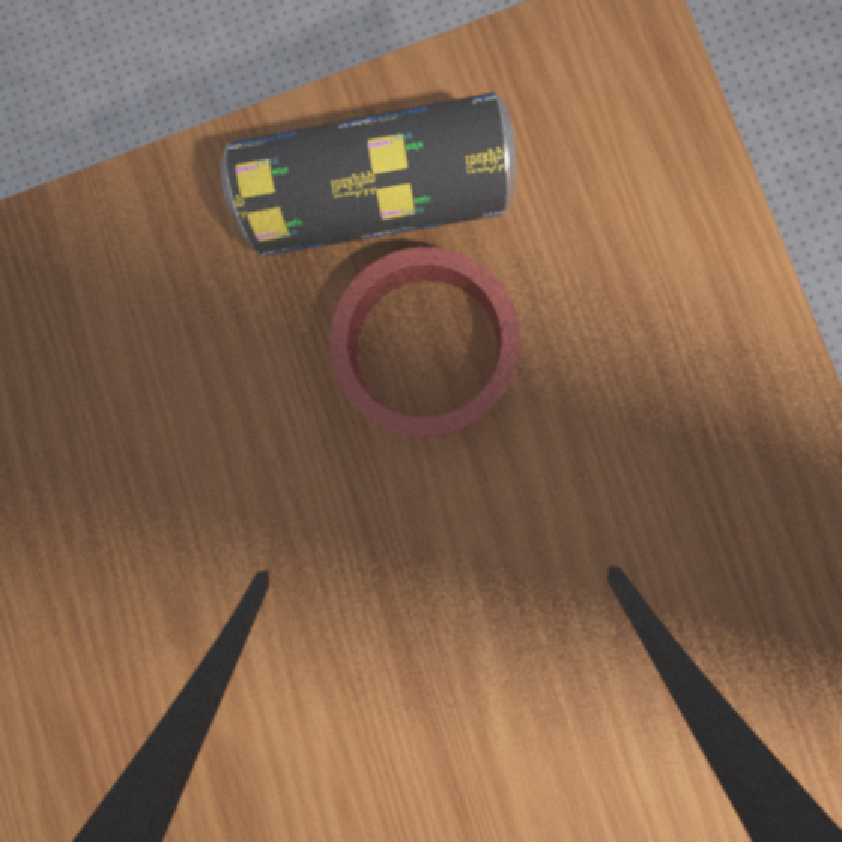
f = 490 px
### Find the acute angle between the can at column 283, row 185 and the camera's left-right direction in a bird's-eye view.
8°

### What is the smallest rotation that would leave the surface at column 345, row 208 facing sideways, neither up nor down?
38°

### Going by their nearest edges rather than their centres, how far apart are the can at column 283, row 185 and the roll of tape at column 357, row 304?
1.0 cm

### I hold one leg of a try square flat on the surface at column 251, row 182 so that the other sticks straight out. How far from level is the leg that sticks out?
76°

